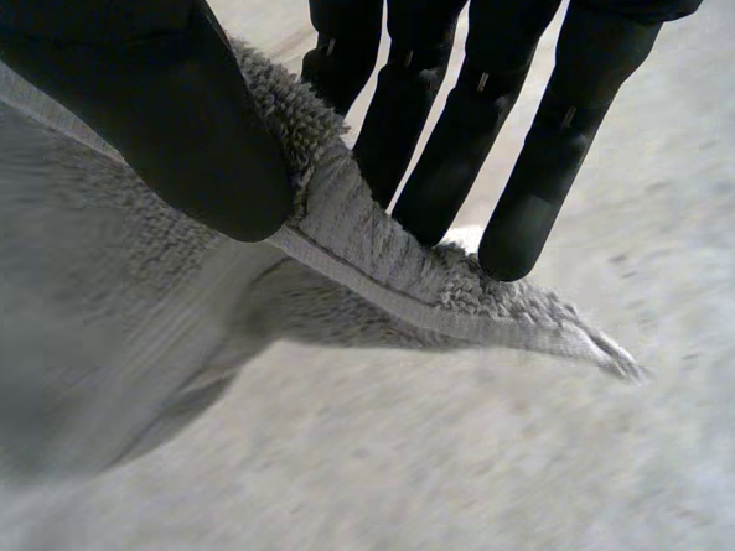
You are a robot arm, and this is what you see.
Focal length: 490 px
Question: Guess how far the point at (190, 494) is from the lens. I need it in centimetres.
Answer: Maybe 45.3 centimetres.

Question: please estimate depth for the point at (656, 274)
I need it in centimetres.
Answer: Close to 61.9 centimetres.

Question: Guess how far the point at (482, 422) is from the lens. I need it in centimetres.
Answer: That's 53.2 centimetres.

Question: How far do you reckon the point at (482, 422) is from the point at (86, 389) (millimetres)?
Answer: My estimate is 397 millimetres.

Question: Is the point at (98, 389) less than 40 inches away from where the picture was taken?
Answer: yes

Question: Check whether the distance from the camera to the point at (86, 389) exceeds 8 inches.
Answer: yes

